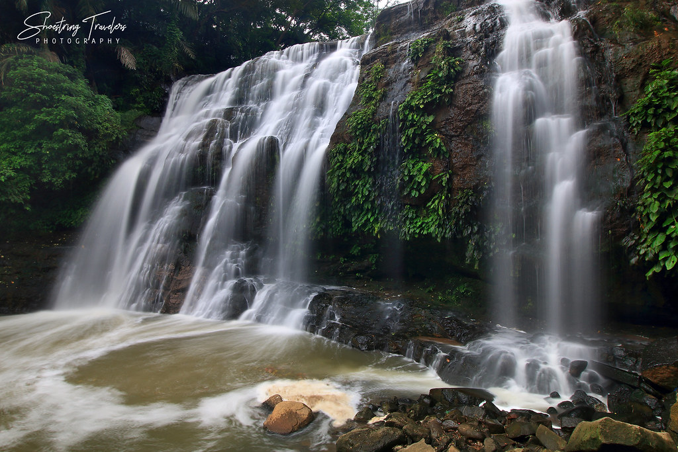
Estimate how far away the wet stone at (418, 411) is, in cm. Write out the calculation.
Opposite edges: (407, 412), (430, 412)
Physical size ≈ 28.5 cm
Size in pixels = 430 − 407 = 23 px
Focal length ≈ 390 px
Depth = focal length × physical size / size in pixels = 390 × 28.5 / 23 = 483.3 cm
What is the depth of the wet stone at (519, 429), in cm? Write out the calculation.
Opposite edges: (505, 429), (536, 430)
Physical size ≈ 34.1 cm
Size in pixels = √((536 − 505)² + (430 − 429)²) = 31 px
Depth = focal length × physical size / size in pixels = 390 × 34.1 / 31 = 429.0 cm
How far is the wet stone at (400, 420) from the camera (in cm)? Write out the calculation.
Opposite edges: (385, 417), (415, 423)
Physical size ≈ 35.0 cm
Size in pixels = √((415 − 385)² + (423 − 417)²) = 31 px
Depth = focal length × physical size / size in pixels = 390 × 35.0 / 31 = 440.3 cm
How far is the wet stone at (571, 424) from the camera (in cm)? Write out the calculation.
Opposite edges: (560, 420), (583, 421)
Physical size ≈ 26.3 cm
Size in pixels = √((583 − 560)² + (421 − 420)²) = 23 px
Depth = focal length × physical size / size in pixels = 390 × 26.3 / 23 = 446.0 cm
